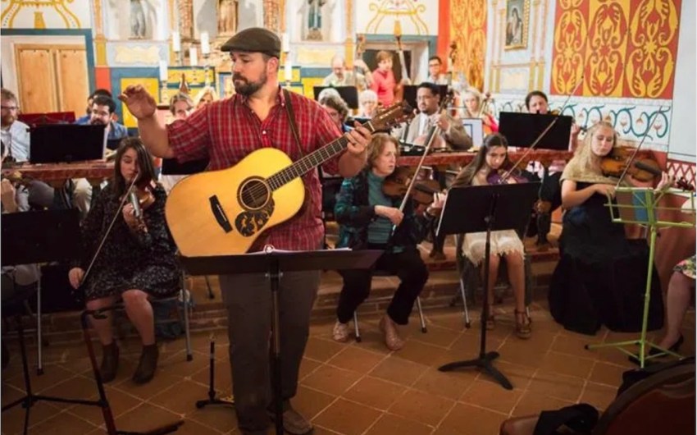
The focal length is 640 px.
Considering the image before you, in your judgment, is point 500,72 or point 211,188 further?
point 500,72

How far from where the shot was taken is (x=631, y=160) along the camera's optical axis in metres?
4.86

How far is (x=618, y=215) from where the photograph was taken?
453 cm

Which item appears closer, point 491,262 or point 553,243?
point 491,262

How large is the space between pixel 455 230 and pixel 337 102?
8.48ft

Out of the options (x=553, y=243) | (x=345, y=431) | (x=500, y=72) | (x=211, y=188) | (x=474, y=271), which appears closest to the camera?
(x=211, y=188)

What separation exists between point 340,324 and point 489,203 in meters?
1.36

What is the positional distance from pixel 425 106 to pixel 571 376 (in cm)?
318

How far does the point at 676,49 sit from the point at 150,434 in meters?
5.13

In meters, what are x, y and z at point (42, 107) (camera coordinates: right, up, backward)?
(-5.01, 1.79, -10.46)

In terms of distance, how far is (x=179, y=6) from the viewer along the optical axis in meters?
10.7

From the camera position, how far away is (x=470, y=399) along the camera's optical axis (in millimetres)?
3502

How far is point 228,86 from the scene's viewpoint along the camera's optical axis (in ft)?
34.7

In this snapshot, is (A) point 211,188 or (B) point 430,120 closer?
(A) point 211,188

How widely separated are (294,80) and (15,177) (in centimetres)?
761

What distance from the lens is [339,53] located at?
1138 centimetres

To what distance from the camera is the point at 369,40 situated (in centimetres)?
1149

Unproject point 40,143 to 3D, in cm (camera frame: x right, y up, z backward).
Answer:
(-220, 53, -457)

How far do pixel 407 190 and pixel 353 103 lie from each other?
3752 millimetres

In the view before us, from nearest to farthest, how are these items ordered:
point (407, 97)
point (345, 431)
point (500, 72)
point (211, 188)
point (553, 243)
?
point (211, 188)
point (345, 431)
point (553, 243)
point (407, 97)
point (500, 72)

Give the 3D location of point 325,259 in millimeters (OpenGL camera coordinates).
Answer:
(-81, -151, -2295)

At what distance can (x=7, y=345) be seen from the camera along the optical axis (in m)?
4.15

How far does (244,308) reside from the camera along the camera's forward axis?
2.68 meters
